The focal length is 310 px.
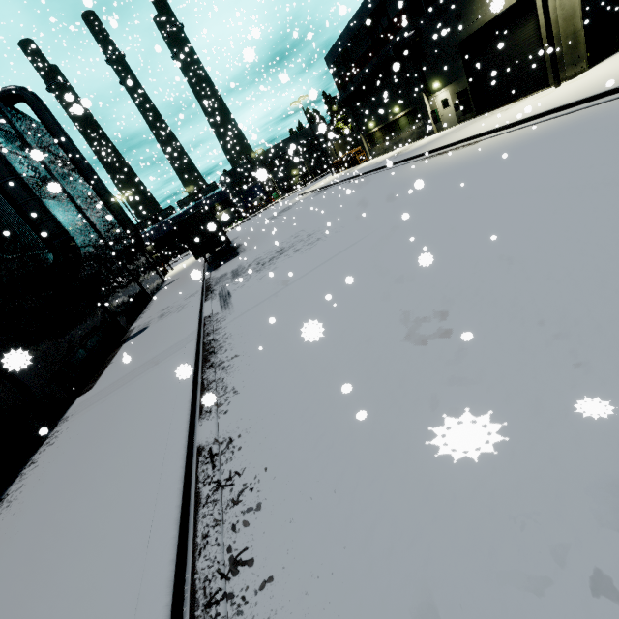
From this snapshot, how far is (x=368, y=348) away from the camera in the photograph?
4918 millimetres

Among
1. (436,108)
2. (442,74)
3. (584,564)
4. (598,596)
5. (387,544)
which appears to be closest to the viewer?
(598,596)

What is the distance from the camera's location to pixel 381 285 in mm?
6645

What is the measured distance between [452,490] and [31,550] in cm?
567

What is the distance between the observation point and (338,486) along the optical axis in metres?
3.14

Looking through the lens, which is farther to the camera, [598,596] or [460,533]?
[460,533]

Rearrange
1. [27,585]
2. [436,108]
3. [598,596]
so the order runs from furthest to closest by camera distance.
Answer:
[436,108] > [27,585] > [598,596]

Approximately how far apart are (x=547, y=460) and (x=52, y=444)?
383 inches

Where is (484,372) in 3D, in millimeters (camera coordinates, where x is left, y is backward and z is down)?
(-1952, -3461, 708)

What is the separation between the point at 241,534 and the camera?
3234 mm

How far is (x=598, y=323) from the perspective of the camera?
10.8 ft

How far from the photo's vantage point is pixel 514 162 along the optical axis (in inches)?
372

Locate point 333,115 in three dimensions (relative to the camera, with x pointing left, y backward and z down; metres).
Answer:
(-5.05, -65.94, -41.31)

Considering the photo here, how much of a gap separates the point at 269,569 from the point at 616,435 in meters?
3.09

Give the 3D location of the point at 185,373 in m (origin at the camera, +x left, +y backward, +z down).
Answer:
(1.13, -2.80, 0.58)

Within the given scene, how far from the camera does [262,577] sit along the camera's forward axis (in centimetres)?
277

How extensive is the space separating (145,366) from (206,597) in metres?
7.63

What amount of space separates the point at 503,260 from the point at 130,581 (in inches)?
256

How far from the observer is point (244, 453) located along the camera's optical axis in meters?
4.27

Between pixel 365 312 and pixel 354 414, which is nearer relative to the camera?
pixel 354 414

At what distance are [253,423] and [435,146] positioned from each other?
64.6 feet

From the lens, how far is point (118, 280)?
2016 centimetres

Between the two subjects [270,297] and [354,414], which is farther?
[270,297]
